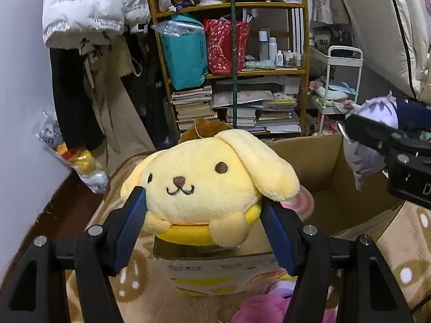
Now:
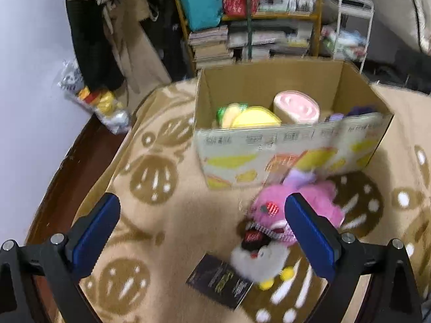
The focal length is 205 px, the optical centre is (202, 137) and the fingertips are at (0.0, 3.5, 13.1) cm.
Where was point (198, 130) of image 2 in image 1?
[159, 258]
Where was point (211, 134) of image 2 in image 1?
[175, 262]
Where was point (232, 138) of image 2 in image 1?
[203, 266]
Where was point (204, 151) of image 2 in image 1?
[170, 274]
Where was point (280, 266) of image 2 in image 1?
out of view
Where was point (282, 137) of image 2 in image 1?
[267, 261]
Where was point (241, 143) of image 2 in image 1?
[214, 269]
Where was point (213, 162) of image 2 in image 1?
[182, 281]
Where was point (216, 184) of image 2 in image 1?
[190, 293]
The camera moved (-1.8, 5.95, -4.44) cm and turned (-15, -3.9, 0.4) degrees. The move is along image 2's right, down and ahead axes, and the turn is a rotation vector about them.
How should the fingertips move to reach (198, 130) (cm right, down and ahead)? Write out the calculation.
Match in image 1: (159, 258)
Lens distortion: too large to triangulate
Estimated depth ≈ 19.4 cm
Right of the camera = (x − centre x) × depth / focal length = (198 − 202) × 19.4 / 205 = -0.4 cm
Down from the camera = (y − centre y) × depth / focal length = (130 − 137) × 19.4 / 205 = -0.7 cm
From the fingertips = (right, down, depth) − fingertips = (-0.4, -0.7, 19.4) − (0.0, 3.5, 13.1) = (-0.4, -4.2, 6.3) cm
Between the fingers? no
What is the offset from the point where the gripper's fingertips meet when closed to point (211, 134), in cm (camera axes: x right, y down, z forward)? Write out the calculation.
Match in image 1: (175, 262)
Lens distortion: too large to triangulate
Estimated depth ≈ 19.4 cm
Right of the camera = (x − centre x) × depth / focal length = (211 − 202) × 19.4 / 205 = 0.9 cm
Down from the camera = (y − centre y) × depth / focal length = (134 − 137) × 19.4 / 205 = -0.3 cm
From the fingertips = (right, down, depth) − fingertips = (0.9, -0.3, 19.4) − (0.0, 3.5, 13.1) = (0.9, -3.8, 6.3) cm
Between the fingers? no
